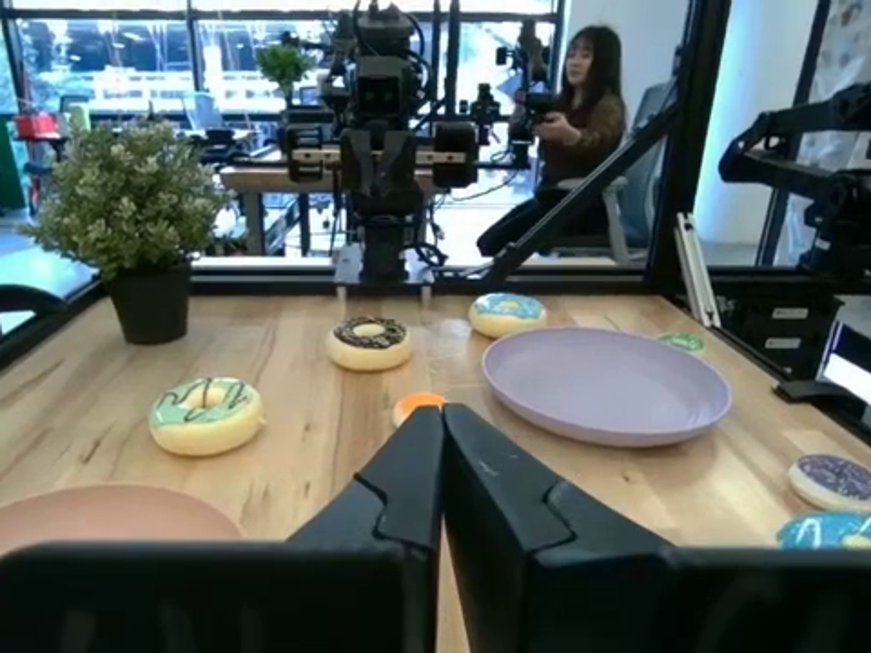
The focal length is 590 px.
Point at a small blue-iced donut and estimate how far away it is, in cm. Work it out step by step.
Position in the image: (505, 314)
Edges: (469, 314), (545, 314)
Size in pixels = 545 - 469 = 76 px
Physical size ≈ 8.0 cm
Depth = focal length × physical size / size in pixels = 590 × 8.0 / 76 = 62.1 cm
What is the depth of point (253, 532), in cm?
34.4
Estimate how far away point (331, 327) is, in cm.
65.5
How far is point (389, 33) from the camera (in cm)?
58.5
